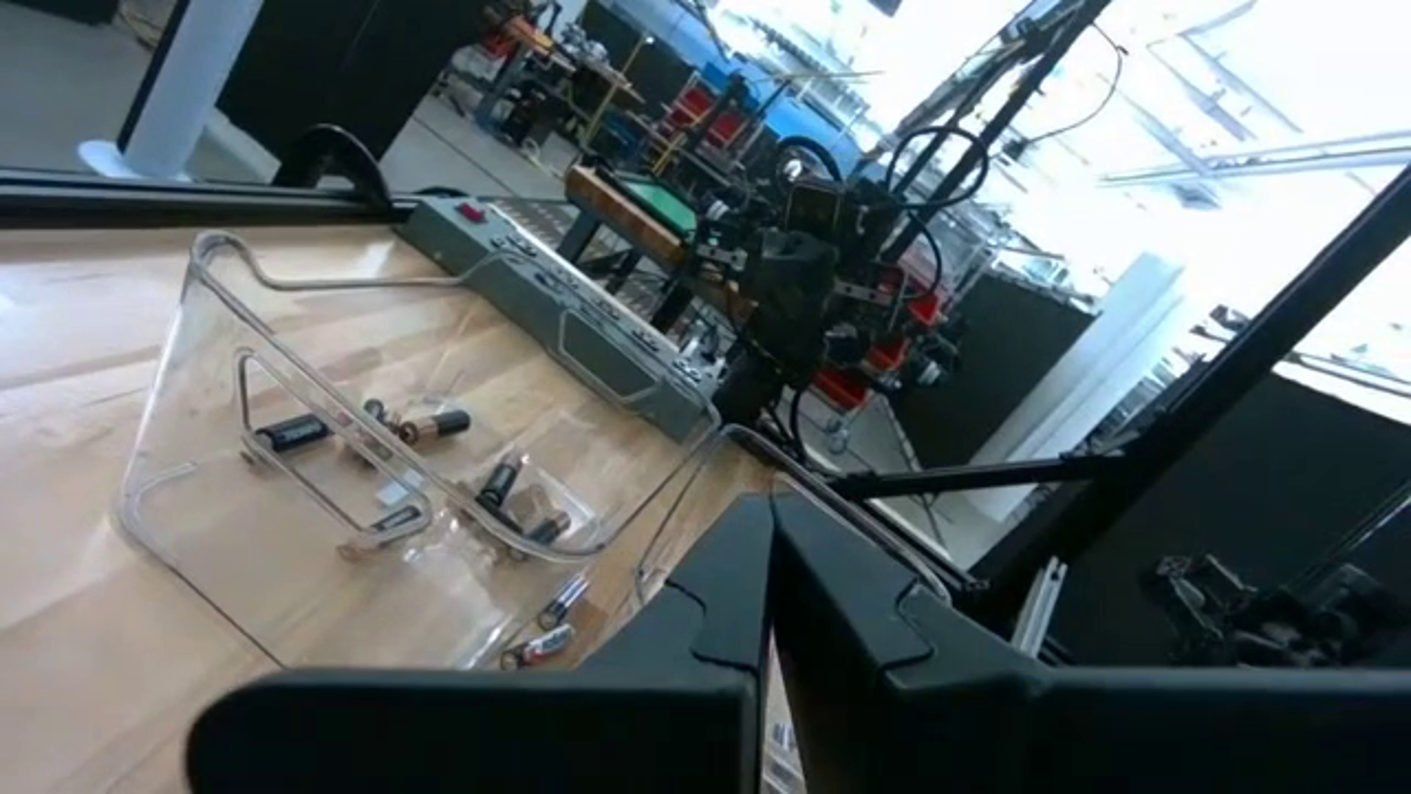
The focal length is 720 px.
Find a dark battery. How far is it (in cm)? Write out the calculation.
Pixel: (292, 433)
Edge pixels: (264, 443), (322, 423)
Apparent size = sqrt((322 - 264)^2 + (443 - 423)^2) = 61 px
Physical size: about 3.0 cm
Depth = focal length * physical size / apparent size = 720 * 3.0 / 61 = 35.4 cm
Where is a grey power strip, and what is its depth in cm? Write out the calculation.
Pixel: (614, 351)
Edge pixels: (421, 203), (704, 421)
Apparent size = sqrt((704 - 421)^2 + (421 - 203)^2) = 357 px
Physical size: about 31.8 cm
Depth = focal length * physical size / apparent size = 720 * 31.8 / 357 = 64.1 cm
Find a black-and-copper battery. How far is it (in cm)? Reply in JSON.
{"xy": [448, 422], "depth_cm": 42.7}
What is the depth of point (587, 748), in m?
0.04
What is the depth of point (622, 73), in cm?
501.6
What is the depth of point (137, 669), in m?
0.22
